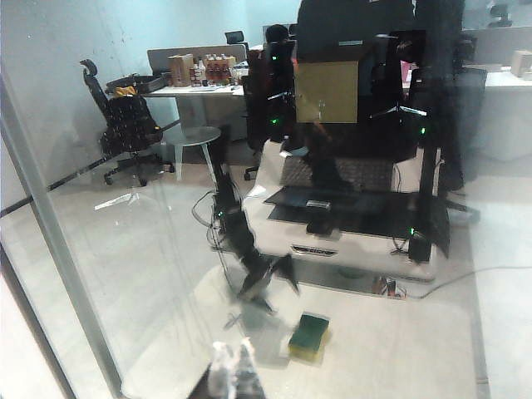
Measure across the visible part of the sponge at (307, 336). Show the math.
Physical size ~ 7.0 cm
Endpoints: (293, 332), (322, 341)
Size in the image = sqrt((322 - 293)**2 + (341 - 332)**2) = 30 px
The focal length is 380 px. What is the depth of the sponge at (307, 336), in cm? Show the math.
Distance from the camera = focal length * physical size / size in the image = 380 * 7.0 / 30 = 88.7 cm
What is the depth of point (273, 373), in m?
0.832
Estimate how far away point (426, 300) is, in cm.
100.1
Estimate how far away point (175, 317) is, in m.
1.016
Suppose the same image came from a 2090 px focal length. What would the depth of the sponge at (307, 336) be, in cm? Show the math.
Distance from the camera = focal length * physical size / size in the image = 2090 * 7.0 / 30 = 487.7 cm
